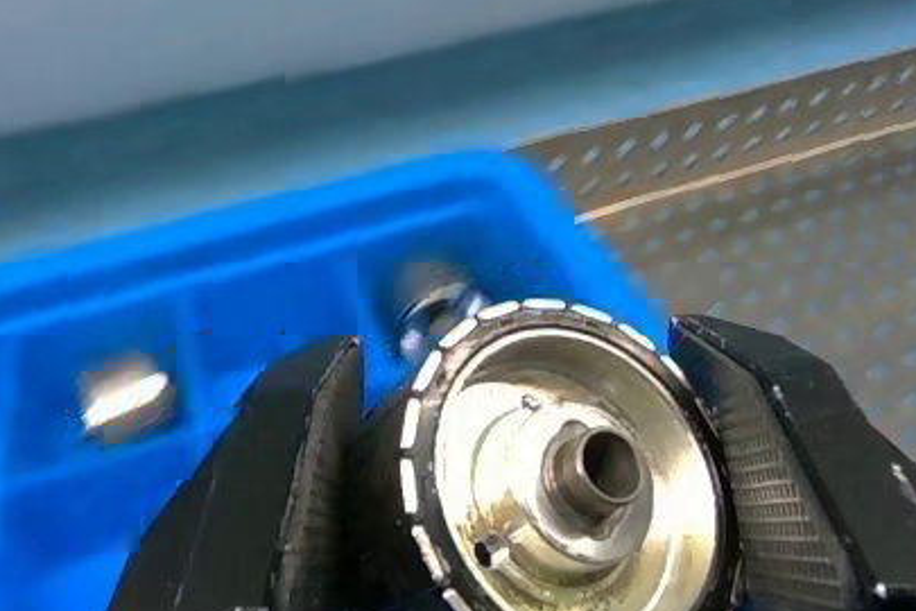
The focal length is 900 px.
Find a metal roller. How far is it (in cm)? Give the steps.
Pixel: (548, 555)
Edge pixels: (354, 499), (734, 518)
Size in the image = √((734 - 354)² + (518 - 499)²) = 380 px
True size ≈ 3.6 cm
Distance = focal length × true size / size in the image = 900 × 3.6 / 380 = 8.5 cm
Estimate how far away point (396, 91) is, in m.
0.444
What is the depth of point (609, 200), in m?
0.368
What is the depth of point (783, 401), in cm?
7.8
